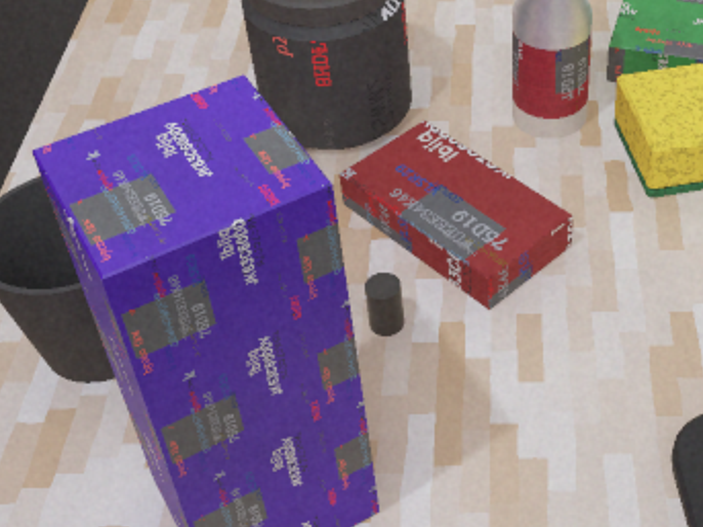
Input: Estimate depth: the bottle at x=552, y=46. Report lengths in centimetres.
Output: About 62.3 cm.
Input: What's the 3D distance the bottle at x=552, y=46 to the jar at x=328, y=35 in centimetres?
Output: About 12.0 cm.
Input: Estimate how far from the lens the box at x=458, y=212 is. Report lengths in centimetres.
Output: About 60.1 cm.
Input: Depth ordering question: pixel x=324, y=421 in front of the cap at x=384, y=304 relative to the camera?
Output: Yes.
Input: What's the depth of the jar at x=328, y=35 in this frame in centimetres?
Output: About 61.8 cm.
